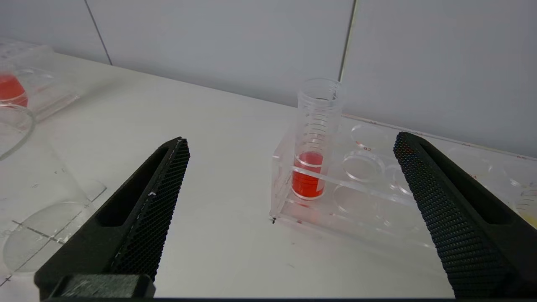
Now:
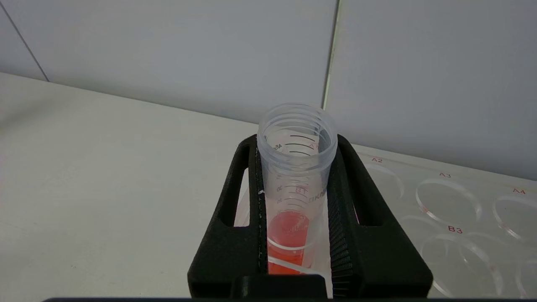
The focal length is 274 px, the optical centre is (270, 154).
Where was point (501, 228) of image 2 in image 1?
hidden
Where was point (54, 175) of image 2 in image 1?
[133, 133]
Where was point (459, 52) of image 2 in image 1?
[444, 50]
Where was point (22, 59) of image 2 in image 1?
[94, 47]
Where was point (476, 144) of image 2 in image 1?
[459, 124]
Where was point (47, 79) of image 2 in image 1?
[111, 64]
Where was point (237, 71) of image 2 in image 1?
[271, 61]
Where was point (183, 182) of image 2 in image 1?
[229, 142]
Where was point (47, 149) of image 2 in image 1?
[124, 116]
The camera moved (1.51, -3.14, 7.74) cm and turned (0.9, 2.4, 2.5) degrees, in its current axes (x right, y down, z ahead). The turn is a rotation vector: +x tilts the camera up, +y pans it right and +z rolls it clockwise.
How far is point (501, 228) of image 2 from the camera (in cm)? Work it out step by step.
Same point in image 1: hidden, so can't triangulate
Depth by eye: about 20.3 cm
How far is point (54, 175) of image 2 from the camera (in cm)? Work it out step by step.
Same point in image 1: (133, 133)
Lens distortion: small
Without the rotation = (133, 133) rotated by (-0.9, -2.4, -2.5) degrees = (118, 143)
Parallax in x = 118 - 54 = 64 px
Pixels from centre = 118 - 270 = -152 px
Depth = (focal length * move right - pixels from centre * move ahead) / parallax = (274 * 1.51 - (-152) * 7.74) / 64 = (413.74 - (-1176.48)) / 64 = 1590.22 / 64 = 24.8 cm
